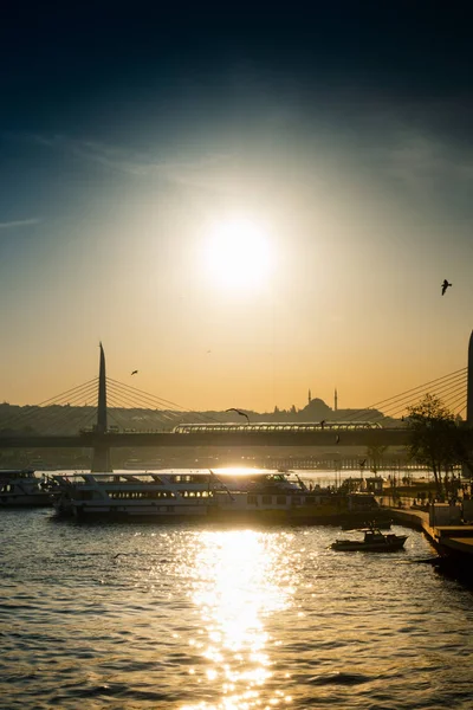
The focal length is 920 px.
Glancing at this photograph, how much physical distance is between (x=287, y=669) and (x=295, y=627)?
24.6 feet

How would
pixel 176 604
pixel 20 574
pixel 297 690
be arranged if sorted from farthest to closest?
pixel 20 574
pixel 176 604
pixel 297 690

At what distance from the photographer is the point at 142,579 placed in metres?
58.7

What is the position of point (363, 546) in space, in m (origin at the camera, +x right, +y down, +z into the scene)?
(9.88, 14.84, 71.12)

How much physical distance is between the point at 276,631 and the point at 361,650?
5.31m

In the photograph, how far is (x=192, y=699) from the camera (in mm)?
32344

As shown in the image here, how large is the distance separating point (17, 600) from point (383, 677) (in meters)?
24.1

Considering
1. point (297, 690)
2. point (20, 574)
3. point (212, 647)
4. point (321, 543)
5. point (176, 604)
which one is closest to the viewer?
point (297, 690)

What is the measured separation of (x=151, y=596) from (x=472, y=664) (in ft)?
68.3

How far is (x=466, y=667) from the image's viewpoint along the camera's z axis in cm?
3638

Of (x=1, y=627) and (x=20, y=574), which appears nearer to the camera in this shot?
(x=1, y=627)

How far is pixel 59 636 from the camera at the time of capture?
4209 centimetres

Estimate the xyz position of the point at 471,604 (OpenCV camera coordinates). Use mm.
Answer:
(12607, 13370, 49156)

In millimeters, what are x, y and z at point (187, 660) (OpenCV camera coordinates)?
(-2009, 12515, 37469)

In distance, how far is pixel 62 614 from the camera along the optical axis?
1843 inches

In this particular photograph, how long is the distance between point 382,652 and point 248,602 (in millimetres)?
13319

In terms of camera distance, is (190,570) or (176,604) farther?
(190,570)

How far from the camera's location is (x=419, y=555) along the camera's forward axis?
6762 cm

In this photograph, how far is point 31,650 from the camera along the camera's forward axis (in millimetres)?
39719

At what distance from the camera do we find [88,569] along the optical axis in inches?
2472

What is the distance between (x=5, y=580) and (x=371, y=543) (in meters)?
28.1

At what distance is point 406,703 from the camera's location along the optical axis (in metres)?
32.0

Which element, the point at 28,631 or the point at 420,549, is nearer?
the point at 28,631
